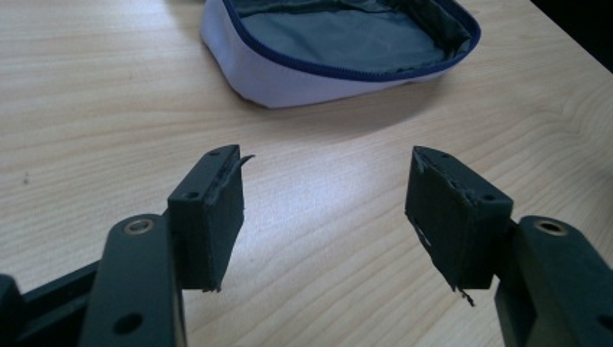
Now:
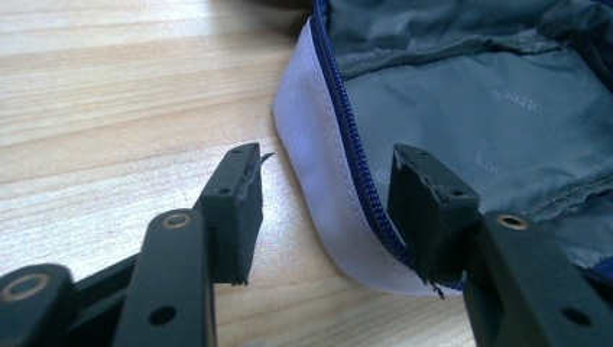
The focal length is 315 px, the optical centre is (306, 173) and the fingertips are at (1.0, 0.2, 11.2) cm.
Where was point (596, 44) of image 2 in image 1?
[414, 7]
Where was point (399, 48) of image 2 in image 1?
[279, 2]
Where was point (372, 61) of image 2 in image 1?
[259, 6]
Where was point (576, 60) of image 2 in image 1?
[405, 17]
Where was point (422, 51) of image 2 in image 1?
[295, 5]
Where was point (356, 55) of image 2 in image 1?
[248, 1]
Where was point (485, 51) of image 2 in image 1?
[340, 9]
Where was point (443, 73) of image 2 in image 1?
[311, 18]
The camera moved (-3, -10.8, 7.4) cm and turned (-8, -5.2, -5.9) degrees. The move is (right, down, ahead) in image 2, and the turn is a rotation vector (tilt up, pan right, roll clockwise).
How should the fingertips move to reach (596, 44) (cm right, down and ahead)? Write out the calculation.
In image 1: (414, 7)
Lens distortion: small
With the camera's turn undone = (414, 7) rotated by (8, 5.2, 5.9) degrees = (480, -47)
Parallax in x = 480 - 596 = -116 px
Pixels from centre = 480 - 306 = 174 px
Depth = (focal length · move right - pixels from centre · move ahead) / parallax = (315 · (-3) - 174 · 7.4) / (-116) = (-945 - 1287.6) / (-116) = -2232.6 / (-116) = 19.2 cm
Right of the camera ≈ 17.8 cm
Down from the camera ≈ -8.0 cm
Offset = (right, down, depth) - fingertips = (17.8, -8.0, 19.2) - (1.0, 0.2, 11.2) = (16.8, -8.2, 8.0) cm
Would the fingertips close on that exact spot? no
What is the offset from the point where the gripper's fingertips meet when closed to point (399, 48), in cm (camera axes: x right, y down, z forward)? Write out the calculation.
In image 1: (279, 2)
Lens distortion: small
With the camera's turn undone = (279, 2) rotated by (8, 5.2, 5.9) degrees = (328, -60)
Parallax in y = -60 - 48 = -108 px
Pixels from centre = -60 - 173 = -233 px
Depth = (focal length · move down - pixels from centre · move ahead) / parallax = (315 · (-10.8) - (-233) · 7.4) / (-108) = (-3402 - (-1724.2)) / (-108) = -1677.8 / (-108) = 15.5 cm
Right of the camera = (x - centre x) · depth / focal length = (399 - 306) · 15.5 / 315 = 4.6 cm
Down from the camera = (y - centre y) · depth / focal length = (48 - 173) · 15.5 / 315 = -6.2 cm
Offset = (right, down, depth) - fingertips = (4.6, -6.2, 15.5) - (1.0, 0.2, 11.2) = (3.6, -6.4, 4.3) cm
Would the fingertips close on that exact spot? no
